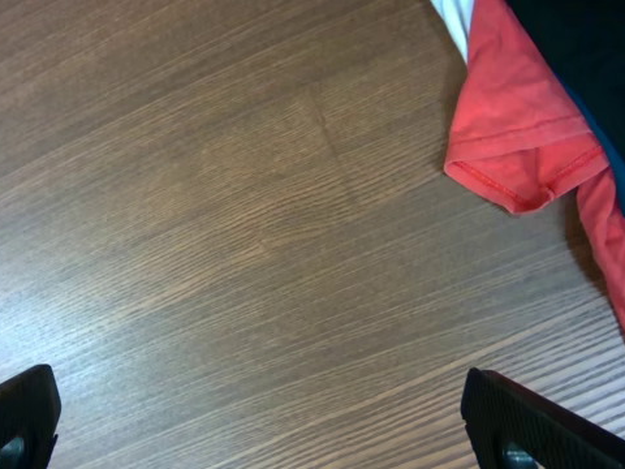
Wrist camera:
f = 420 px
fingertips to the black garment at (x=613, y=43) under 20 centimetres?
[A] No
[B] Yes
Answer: [A] No
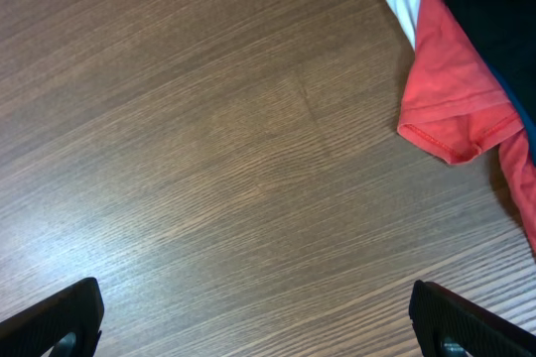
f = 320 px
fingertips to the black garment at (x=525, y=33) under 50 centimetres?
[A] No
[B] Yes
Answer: [B] Yes
